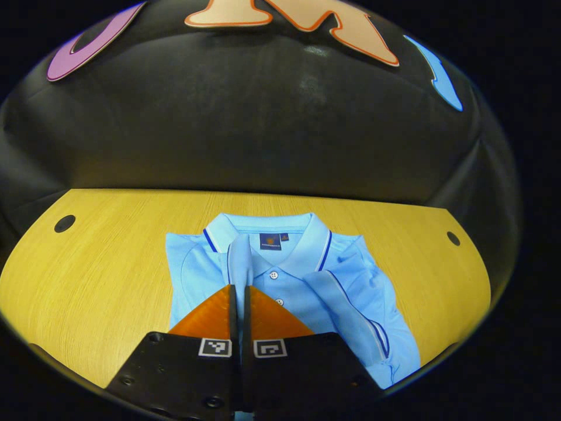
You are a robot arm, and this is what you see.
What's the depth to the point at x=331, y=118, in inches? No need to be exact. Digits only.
9
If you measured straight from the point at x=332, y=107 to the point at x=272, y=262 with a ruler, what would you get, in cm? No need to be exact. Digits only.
24
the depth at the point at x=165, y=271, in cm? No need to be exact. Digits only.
17
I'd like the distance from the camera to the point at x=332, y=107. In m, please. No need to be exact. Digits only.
0.21
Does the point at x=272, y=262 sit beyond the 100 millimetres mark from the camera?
Yes
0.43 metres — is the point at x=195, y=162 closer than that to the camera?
Yes
